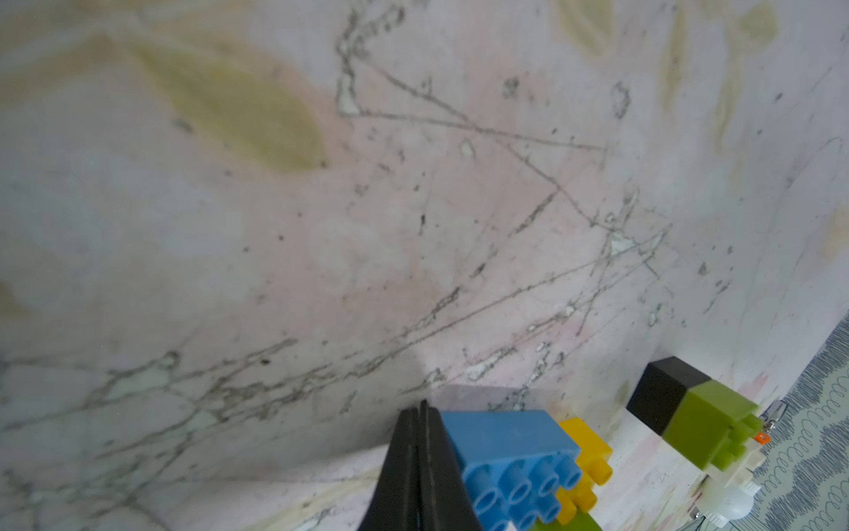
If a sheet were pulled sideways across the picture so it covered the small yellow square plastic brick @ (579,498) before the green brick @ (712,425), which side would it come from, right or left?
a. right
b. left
b

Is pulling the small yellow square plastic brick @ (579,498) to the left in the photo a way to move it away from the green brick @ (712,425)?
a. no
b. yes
b

